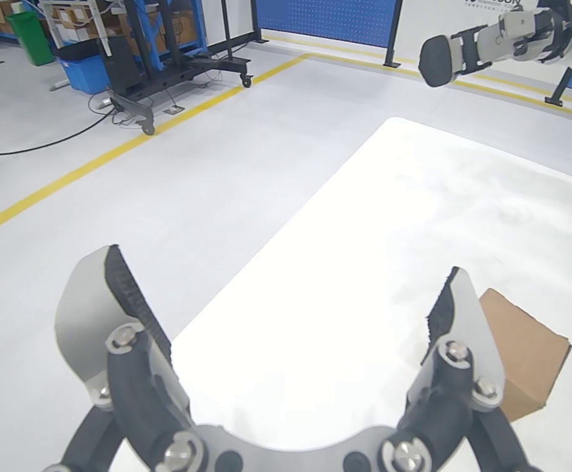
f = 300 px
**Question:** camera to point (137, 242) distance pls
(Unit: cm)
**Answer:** Estimated at 128.8 cm.

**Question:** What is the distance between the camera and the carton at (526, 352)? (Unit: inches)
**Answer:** 9.4 in.

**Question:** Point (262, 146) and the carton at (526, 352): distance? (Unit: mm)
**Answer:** Looks like 1766 mm.

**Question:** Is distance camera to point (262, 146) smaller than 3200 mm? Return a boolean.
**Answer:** True

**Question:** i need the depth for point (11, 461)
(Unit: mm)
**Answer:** Estimated at 714 mm.

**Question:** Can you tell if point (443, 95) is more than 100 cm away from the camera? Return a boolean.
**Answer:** True

